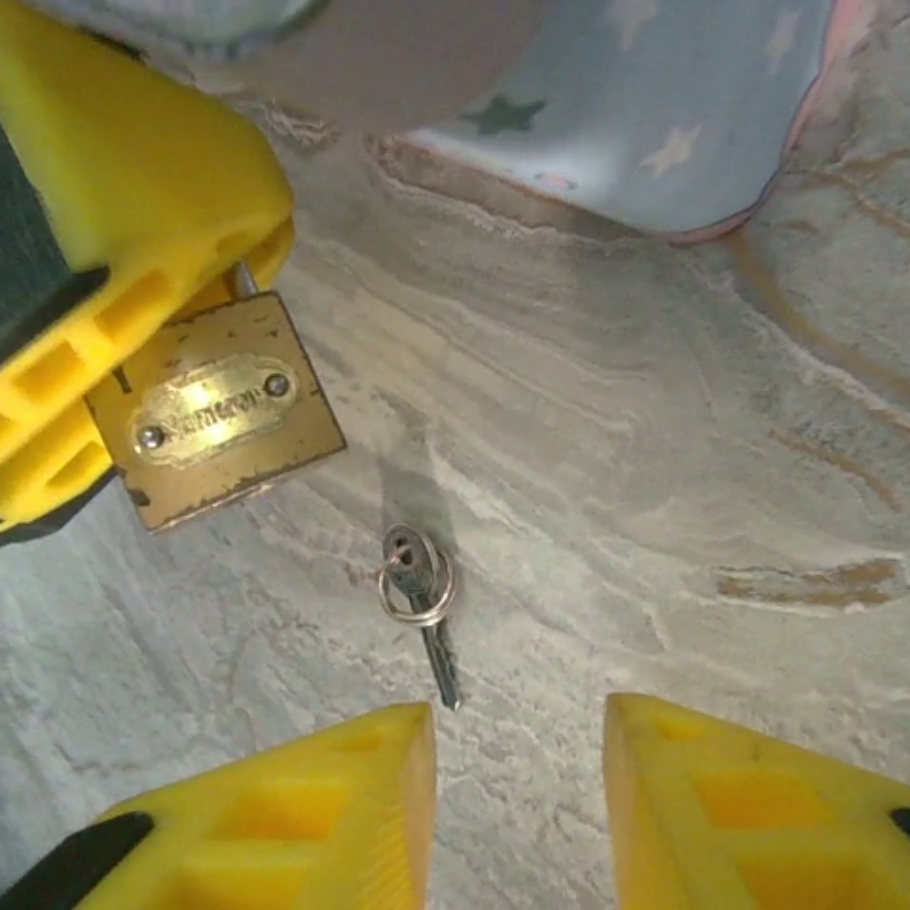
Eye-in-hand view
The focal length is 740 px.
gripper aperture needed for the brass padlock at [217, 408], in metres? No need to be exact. 0.03 metres
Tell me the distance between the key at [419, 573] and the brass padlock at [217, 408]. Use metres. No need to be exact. 0.05 metres
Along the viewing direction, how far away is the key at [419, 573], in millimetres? 135 millimetres
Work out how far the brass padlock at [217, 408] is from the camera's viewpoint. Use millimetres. 102 millimetres
